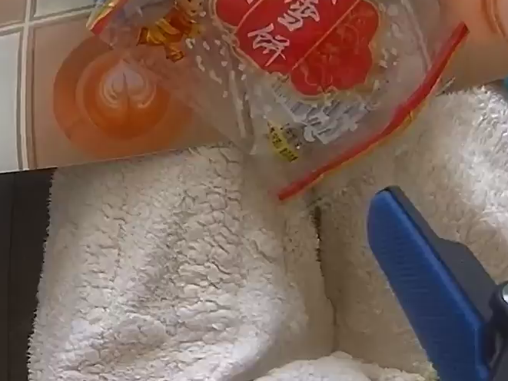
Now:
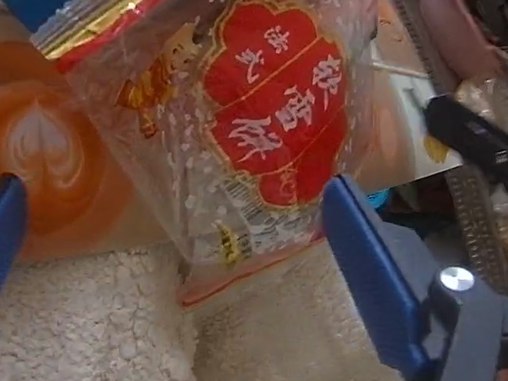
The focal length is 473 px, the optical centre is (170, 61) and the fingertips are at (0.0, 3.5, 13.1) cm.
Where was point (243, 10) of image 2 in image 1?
out of view
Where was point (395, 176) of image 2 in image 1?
out of view
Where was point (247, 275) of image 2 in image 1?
[332, 166]
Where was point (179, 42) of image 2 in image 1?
out of view
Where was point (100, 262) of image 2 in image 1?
[183, 154]
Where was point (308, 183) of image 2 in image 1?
[339, 71]
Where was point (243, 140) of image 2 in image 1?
[264, 47]
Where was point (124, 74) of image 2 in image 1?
[137, 24]
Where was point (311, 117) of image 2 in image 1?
[318, 14]
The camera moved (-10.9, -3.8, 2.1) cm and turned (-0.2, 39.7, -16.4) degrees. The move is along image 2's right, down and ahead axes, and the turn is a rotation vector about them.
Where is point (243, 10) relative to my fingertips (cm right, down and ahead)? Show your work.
In image 1: out of view, so can't triangulate
Depth ≈ 13.8 cm
Right of the camera = (x - centre x) · depth / focal length = (243 - 170) · 13.8 / 473 = 2.1 cm
Down from the camera = (y - centre y) · depth / focal length = (10 - 61) · 13.8 / 473 = -1.5 cm
From the fingertips = (right, down, depth) - fingertips = (2.1, -1.5, 13.8) - (0.0, 3.5, 13.1) = (2.1, -5.0, 0.7) cm
If I closed now, would that point be between the fingertips? no
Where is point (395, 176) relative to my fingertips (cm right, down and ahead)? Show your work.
In image 1: out of view, so can't triangulate
Depth ≈ 23.9 cm
Right of the camera ≈ 12.7 cm
Down from the camera ≈ 6.5 cm
From the fingertips = (right, down, depth) - fingertips = (12.7, 6.5, 23.9) - (0.0, 3.5, 13.1) = (12.7, 3.0, 10.8) cm
If I closed now, would that point be between the fingertips? no
